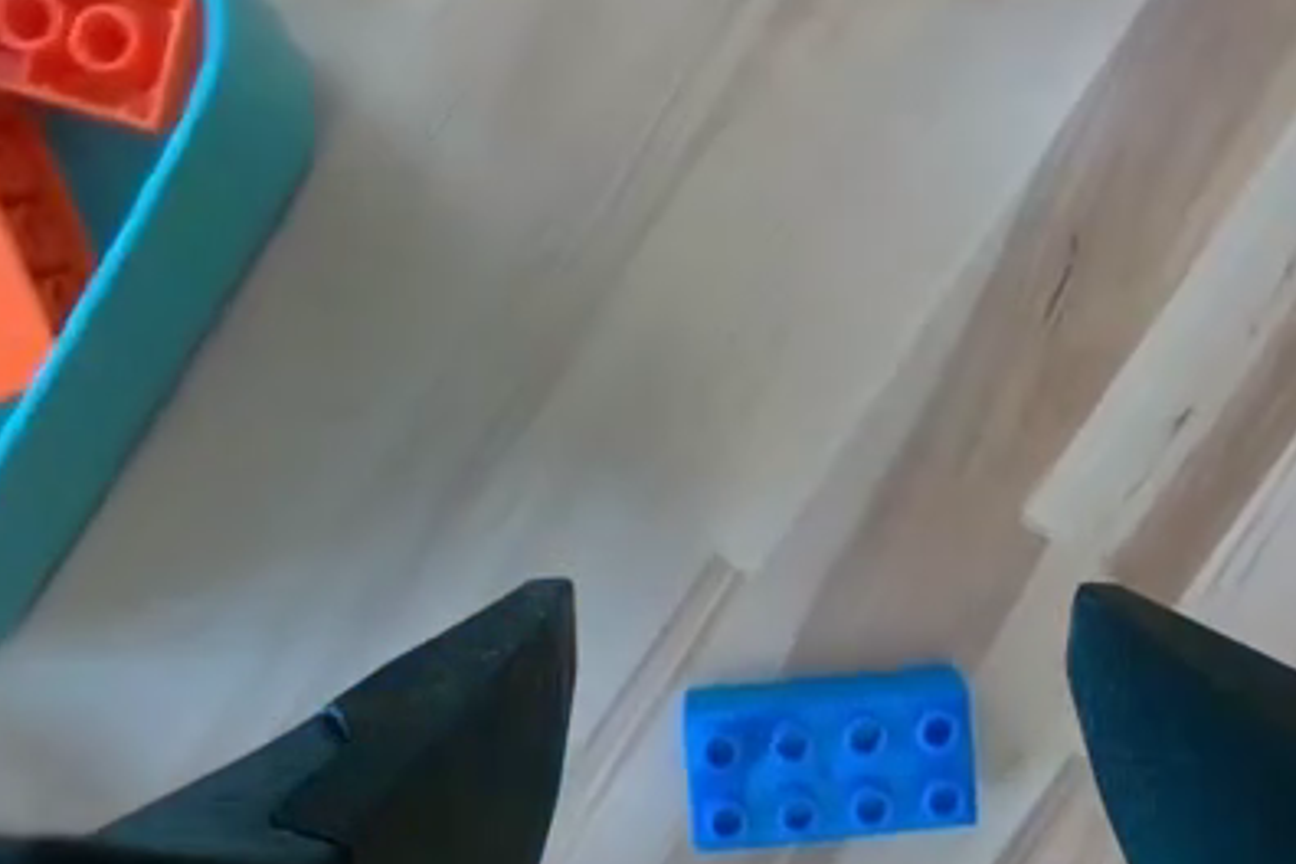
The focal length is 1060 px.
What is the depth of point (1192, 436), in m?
0.258
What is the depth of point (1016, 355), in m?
0.256
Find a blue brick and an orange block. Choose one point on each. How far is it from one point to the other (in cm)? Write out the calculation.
Blue brick: pixel (829, 757), depth ≈ 24.4 cm
Orange block: pixel (37, 18), depth ≈ 22.6 cm
Offset across the image ≈ 23.7 cm
Depth offset = 24.4 - 22.6 = 1.8 cm
Distance = √(offset across the image² + depth offset²) = √(23.7² + 1.8²) = 23.8 cm
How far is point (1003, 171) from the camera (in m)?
0.252
